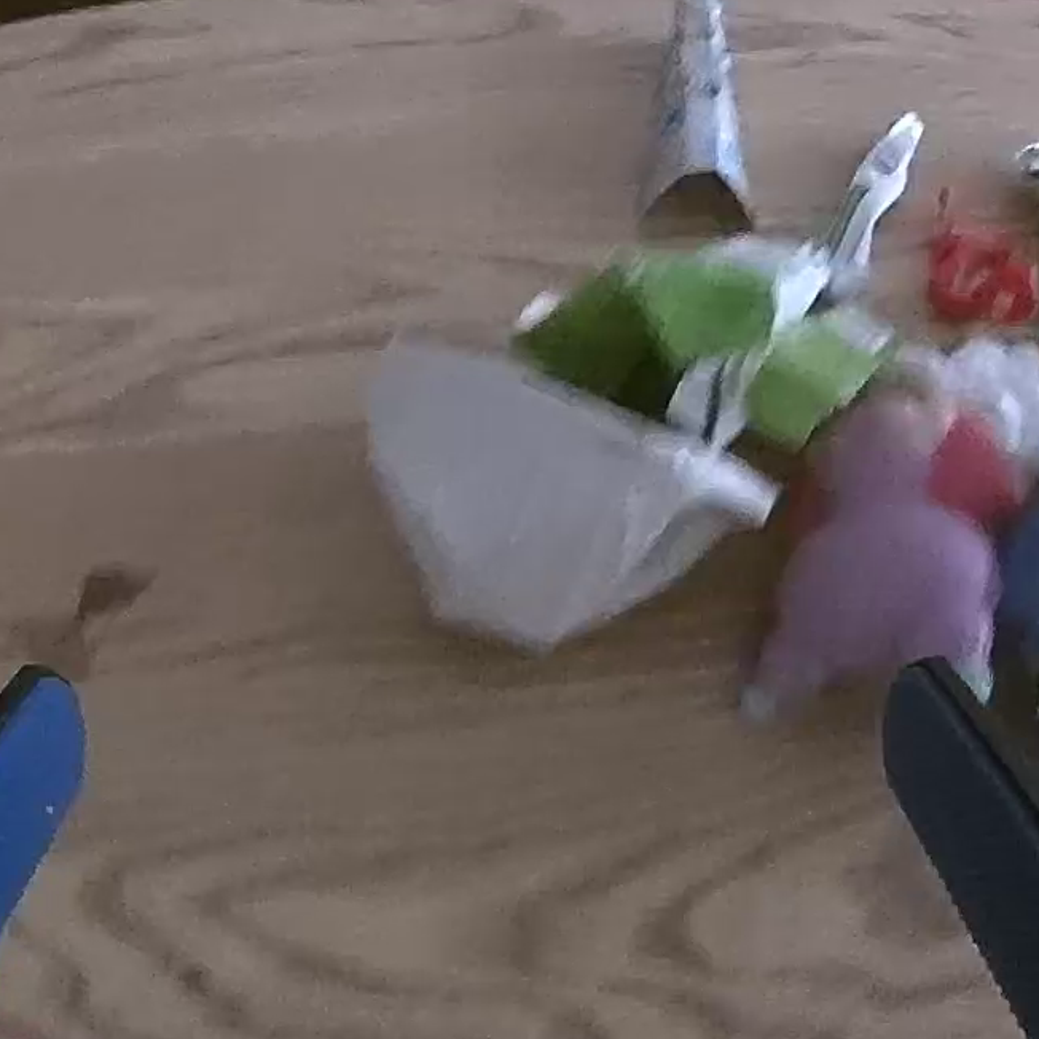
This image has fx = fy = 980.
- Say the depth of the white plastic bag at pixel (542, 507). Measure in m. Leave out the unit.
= 0.179
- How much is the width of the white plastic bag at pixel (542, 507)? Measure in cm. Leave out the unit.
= 6.8
